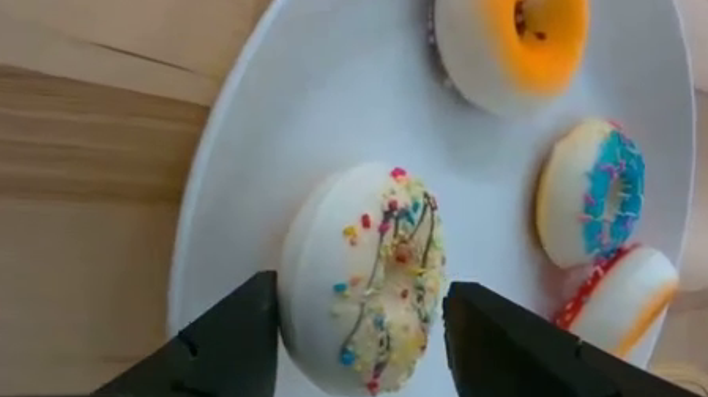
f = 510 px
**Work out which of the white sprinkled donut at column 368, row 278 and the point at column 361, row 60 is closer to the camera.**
The white sprinkled donut at column 368, row 278.

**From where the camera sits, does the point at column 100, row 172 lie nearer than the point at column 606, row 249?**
Yes.

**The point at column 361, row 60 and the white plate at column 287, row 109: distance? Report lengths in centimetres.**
2.5 centimeters.

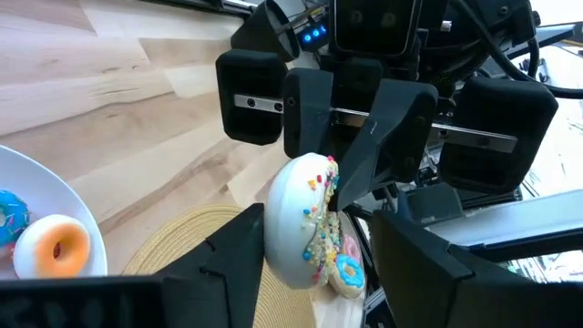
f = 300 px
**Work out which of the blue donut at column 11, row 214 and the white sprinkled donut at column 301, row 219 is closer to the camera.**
The white sprinkled donut.

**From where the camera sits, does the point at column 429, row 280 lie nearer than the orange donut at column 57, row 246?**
Yes.

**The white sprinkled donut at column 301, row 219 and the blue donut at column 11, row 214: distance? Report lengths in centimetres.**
21.7 centimeters.

